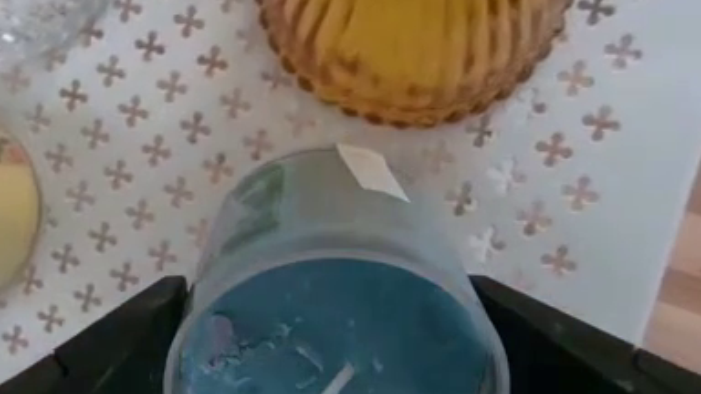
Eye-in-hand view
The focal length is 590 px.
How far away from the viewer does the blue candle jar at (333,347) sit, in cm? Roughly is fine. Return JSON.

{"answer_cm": 9}

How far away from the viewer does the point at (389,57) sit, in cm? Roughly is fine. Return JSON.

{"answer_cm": 11}

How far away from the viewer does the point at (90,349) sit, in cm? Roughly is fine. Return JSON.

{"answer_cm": 7}

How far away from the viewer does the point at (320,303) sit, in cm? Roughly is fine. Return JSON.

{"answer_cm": 9}

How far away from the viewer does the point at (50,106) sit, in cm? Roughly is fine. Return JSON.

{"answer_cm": 14}

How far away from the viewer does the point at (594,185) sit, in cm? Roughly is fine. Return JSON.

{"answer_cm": 14}

